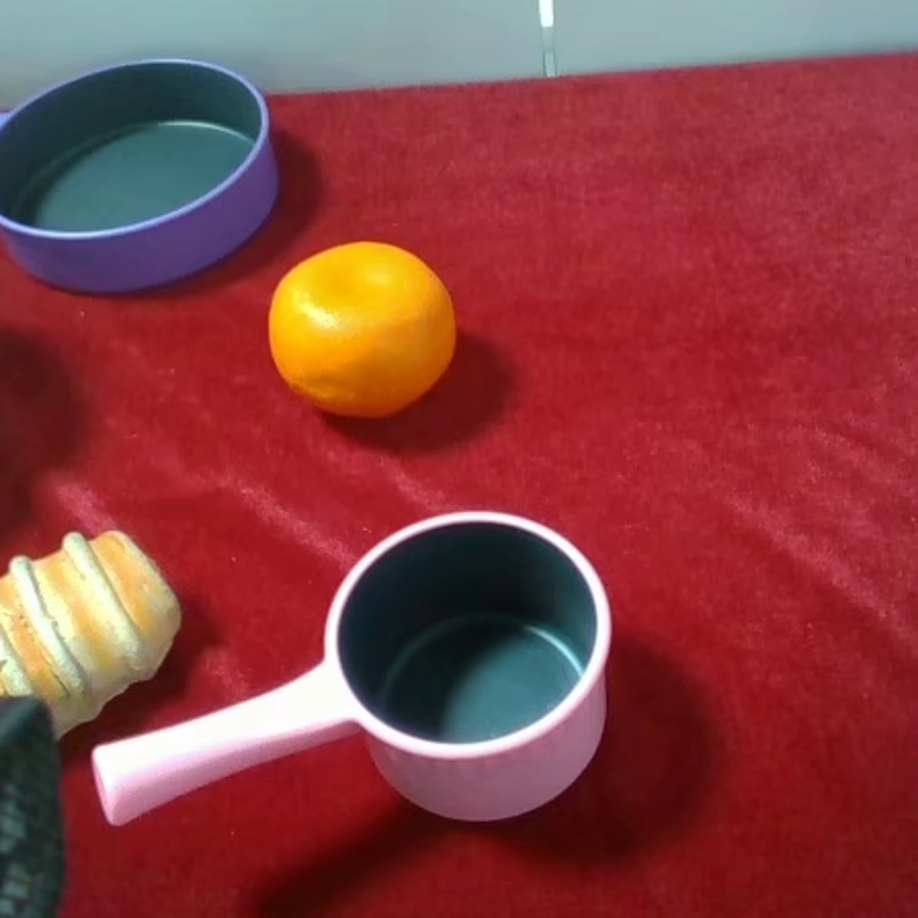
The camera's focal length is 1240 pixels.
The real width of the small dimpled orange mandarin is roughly 73mm.
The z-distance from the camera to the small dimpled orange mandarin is 467mm.
